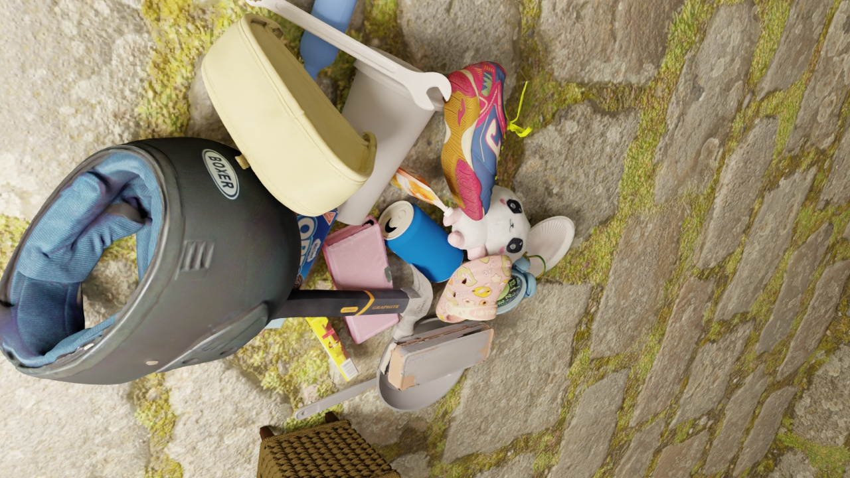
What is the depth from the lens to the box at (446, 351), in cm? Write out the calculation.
Edge pixels: (388, 369), (493, 335)
Real span across the view ~ 18.9 cm
Span in the image = sqrt((493 - 388)**2 + (369 - 335)**2) = 110 px
Focal length ~ 610 px
Depth = focal length * real span / span in the image = 610 * 18.9 / 110 = 104.8 cm
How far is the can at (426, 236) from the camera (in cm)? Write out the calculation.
Edge pixels: (383, 211), (454, 271)
Real span across the view ~ 14.9 cm
Span in the image = sqrt((454 - 383)**2 + (271 - 211)**2) = 93 px
Depth = focal length * real span / span in the image = 610 * 14.9 / 93 = 97.7 cm
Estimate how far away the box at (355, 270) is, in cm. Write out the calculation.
Edge pixels: (346, 226), (380, 332)
Real span across the view ~ 17.4 cm
Span in the image = sqrt((380 - 346)**2 + (332 - 226)**2) = 111 px
Depth = focal length * real span / span in the image = 610 * 17.4 / 111 = 95.6 cm
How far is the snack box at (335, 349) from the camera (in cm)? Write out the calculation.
Edge pixels: (315, 317), (354, 377)
Real span across the view ~ 11.4 cm
Span in the image = sqrt((354 - 315)**2 + (377 - 317)**2) = 72 px
Depth = focal length * real span / span in the image = 610 * 11.4 / 72 = 96.6 cm
